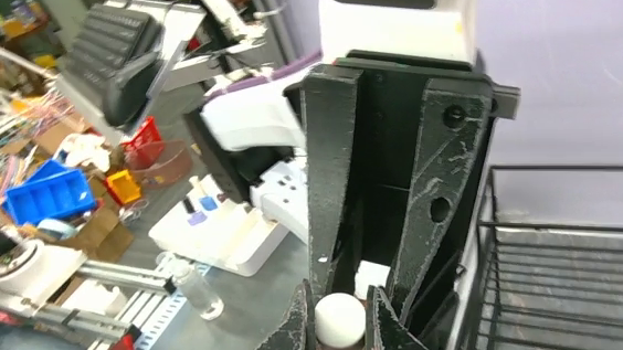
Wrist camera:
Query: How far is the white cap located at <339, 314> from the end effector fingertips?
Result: 2.0 cm
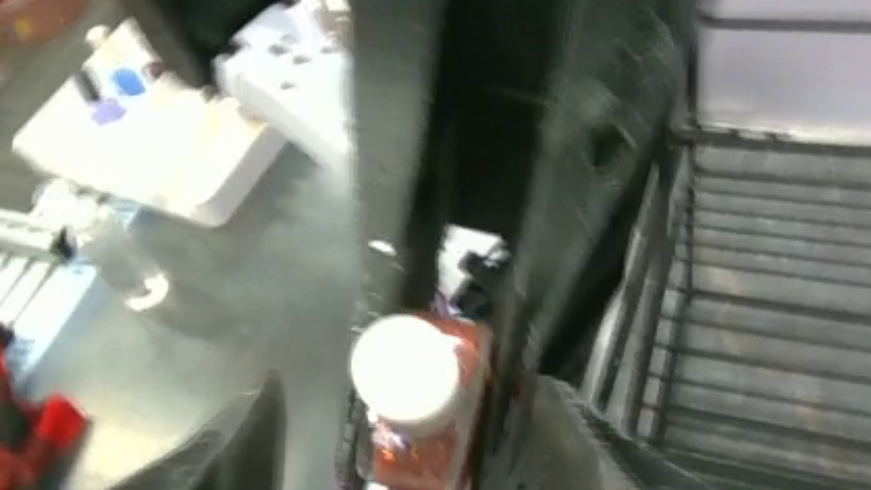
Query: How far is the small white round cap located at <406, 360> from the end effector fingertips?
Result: 1.0 cm
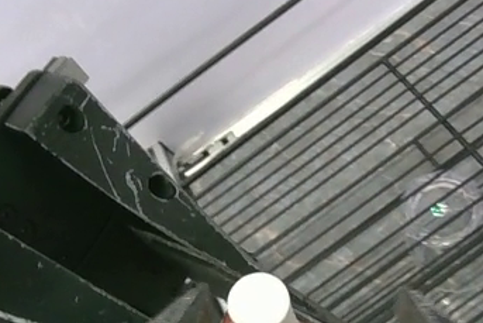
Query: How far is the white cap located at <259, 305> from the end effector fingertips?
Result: 1.6 cm
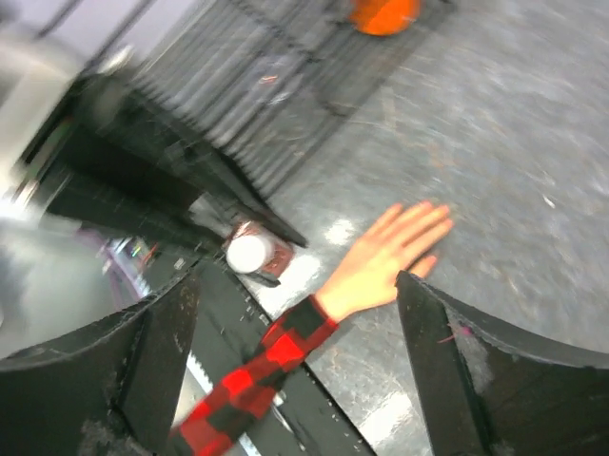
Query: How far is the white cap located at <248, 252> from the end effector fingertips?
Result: 2.6 cm
